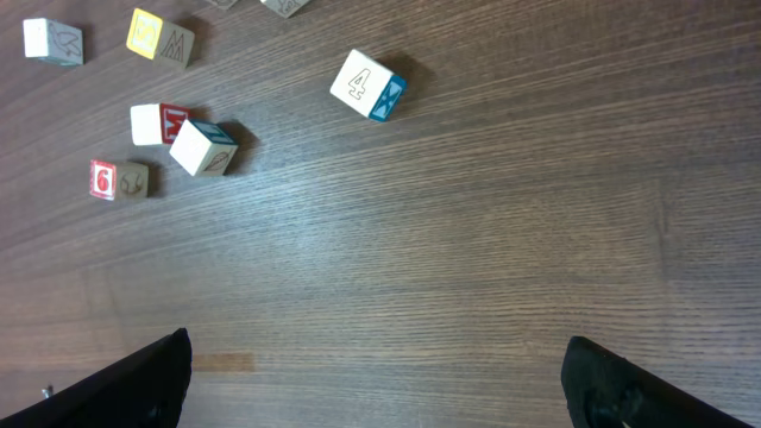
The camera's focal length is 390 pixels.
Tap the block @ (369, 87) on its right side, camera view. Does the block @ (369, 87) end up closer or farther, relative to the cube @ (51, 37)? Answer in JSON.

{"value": "closer"}

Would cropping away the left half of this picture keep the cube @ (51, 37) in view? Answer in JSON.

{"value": "no"}

